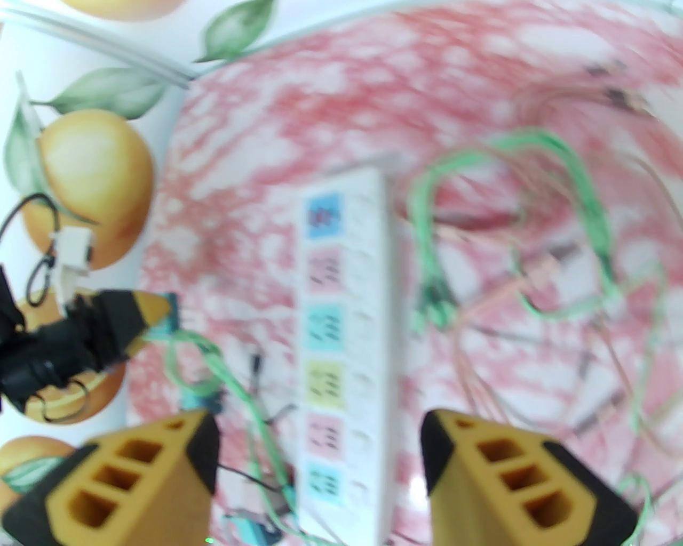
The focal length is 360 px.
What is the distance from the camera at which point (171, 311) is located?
0.32 meters

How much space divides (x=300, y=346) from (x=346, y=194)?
0.12m

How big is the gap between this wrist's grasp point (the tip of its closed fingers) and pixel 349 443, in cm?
16.0

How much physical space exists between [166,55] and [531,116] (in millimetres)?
585

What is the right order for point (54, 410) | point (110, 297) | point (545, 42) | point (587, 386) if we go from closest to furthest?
1. point (587, 386)
2. point (545, 42)
3. point (110, 297)
4. point (54, 410)

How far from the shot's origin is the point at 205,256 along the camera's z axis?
16.44 inches

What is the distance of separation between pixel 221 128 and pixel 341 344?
34.4 cm

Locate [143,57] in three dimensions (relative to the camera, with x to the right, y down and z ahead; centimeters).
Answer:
(-31.4, -35.9, 49.5)

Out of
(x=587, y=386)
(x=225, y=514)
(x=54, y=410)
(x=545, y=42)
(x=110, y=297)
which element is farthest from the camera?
(x=54, y=410)

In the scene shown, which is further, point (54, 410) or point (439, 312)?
point (54, 410)

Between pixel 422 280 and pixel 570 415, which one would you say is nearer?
pixel 570 415

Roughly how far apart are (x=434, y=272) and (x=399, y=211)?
0.185 ft

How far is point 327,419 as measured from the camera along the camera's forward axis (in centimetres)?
24.1

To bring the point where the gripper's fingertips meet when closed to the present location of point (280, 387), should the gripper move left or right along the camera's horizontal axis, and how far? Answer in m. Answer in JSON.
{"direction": "left", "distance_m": 0.039}

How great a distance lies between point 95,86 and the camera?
46.2cm

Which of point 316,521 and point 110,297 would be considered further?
point 110,297

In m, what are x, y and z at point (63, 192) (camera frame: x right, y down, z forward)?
(-0.423, -0.108, 0.461)

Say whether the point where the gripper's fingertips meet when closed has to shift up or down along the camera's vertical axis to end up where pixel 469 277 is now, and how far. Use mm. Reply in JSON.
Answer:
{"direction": "up", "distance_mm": 36}

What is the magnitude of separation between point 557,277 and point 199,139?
477 mm

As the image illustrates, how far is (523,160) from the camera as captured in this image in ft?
0.68

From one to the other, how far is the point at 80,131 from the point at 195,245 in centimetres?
31.5

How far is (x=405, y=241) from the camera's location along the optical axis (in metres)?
0.26

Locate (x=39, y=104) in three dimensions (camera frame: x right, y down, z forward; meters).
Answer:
(-0.462, -0.254, 0.391)

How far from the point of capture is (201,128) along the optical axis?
19.01 inches

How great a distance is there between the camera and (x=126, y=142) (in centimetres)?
53.5

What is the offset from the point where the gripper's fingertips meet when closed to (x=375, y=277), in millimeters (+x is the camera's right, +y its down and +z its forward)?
(35, -36, 146)

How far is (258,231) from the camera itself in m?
0.36
